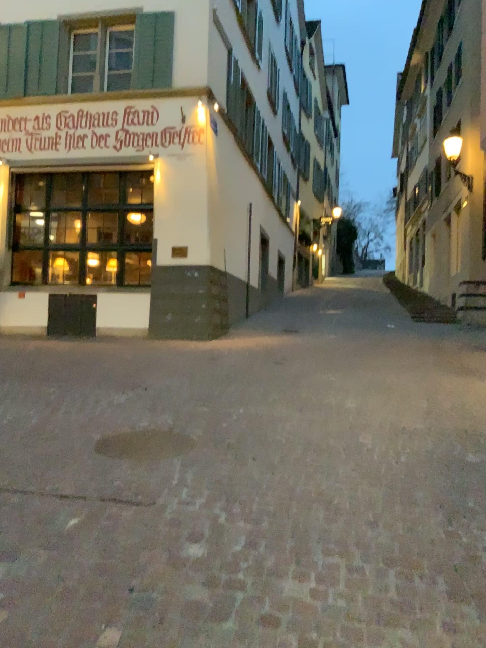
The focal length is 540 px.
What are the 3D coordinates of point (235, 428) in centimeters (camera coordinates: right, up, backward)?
(-5, -89, -432)

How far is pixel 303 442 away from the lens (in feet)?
13.2

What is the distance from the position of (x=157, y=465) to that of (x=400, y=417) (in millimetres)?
2504

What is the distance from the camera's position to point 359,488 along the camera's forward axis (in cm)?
319

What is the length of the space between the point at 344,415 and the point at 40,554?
10.2ft

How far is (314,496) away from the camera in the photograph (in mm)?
3053

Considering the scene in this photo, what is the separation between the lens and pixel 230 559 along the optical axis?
7.73 feet

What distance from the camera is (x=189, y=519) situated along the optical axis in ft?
8.93

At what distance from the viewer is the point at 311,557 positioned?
2393mm

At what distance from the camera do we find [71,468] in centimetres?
336

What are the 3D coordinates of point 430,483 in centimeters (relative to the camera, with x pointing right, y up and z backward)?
(116, -103, -333)

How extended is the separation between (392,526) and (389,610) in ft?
2.27

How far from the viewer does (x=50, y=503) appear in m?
2.83

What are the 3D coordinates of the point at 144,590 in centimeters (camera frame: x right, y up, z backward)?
(-39, -108, -213)

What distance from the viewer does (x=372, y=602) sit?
6.86 ft

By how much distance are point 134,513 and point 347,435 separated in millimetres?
2076
